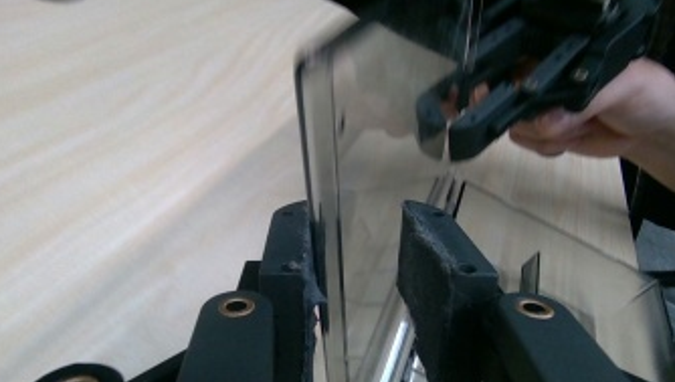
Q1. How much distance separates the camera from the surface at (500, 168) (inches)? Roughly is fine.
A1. 15 in

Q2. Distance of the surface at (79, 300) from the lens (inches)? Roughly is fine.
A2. 7 in

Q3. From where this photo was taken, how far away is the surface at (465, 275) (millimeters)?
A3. 74 mm

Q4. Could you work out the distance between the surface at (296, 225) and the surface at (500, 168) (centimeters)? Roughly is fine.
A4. 32 cm

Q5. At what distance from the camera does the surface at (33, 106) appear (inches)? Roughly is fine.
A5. 10 in

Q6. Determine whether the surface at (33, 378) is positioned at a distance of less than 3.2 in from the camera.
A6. No

